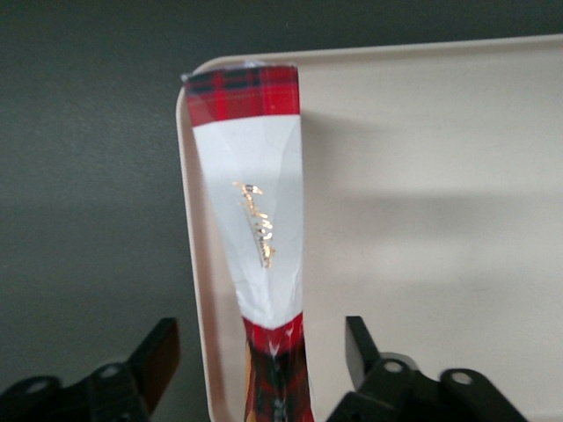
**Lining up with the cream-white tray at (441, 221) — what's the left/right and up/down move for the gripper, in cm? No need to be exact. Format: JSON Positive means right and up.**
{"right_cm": 12, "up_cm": 4}

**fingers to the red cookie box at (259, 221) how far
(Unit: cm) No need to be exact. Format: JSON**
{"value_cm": 7}

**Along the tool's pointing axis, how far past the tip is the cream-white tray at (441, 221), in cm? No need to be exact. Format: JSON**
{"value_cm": 7}

